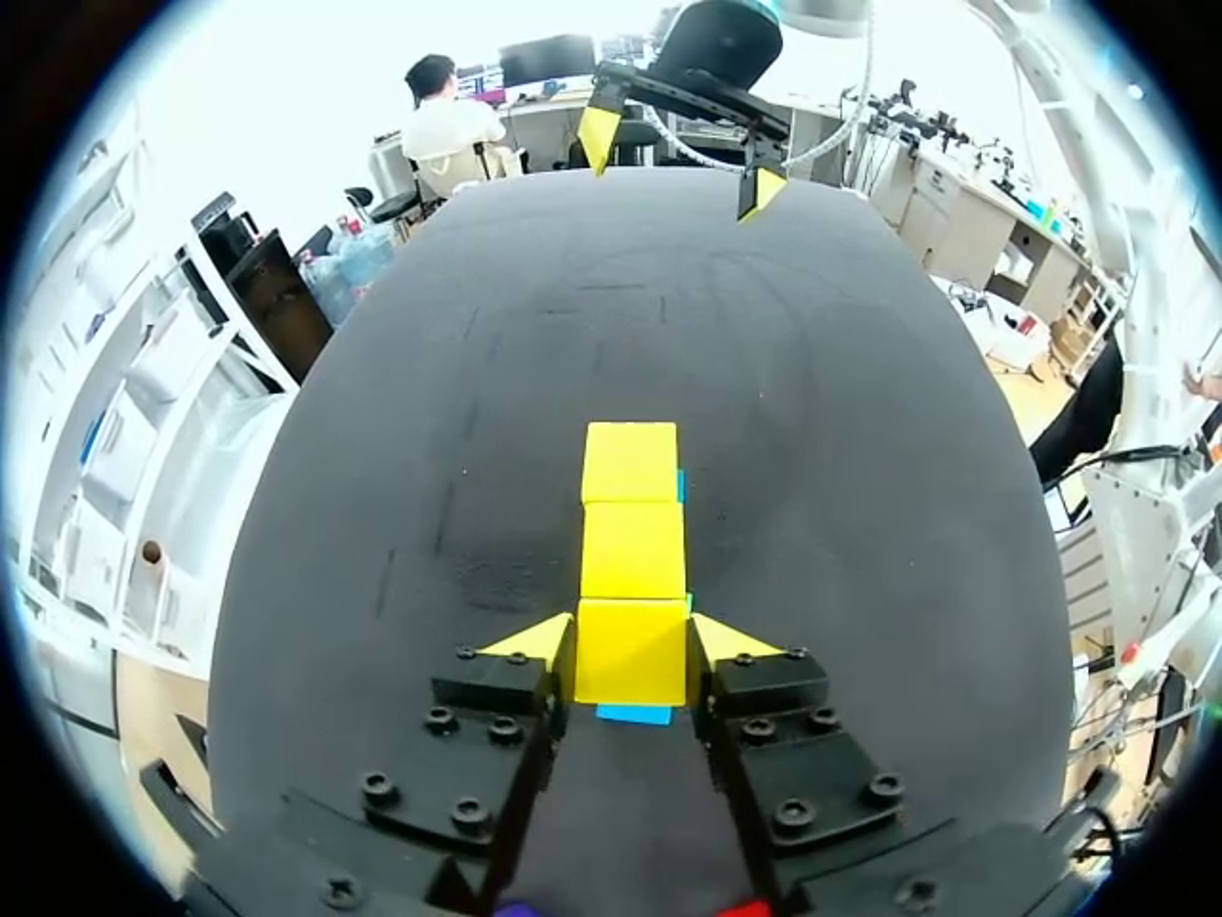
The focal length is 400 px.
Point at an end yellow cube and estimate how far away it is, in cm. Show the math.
Location: (631, 457)
Opposite edges: (585, 463), (676, 463)
Apparent size = 676 - 585 = 91 px
Physical size ≈ 3.0 cm
Depth = focal length * physical size / apparent size = 400 * 3.0 / 91 = 13.2 cm
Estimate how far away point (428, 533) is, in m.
0.217
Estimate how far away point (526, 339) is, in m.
0.298
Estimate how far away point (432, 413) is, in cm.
26.5
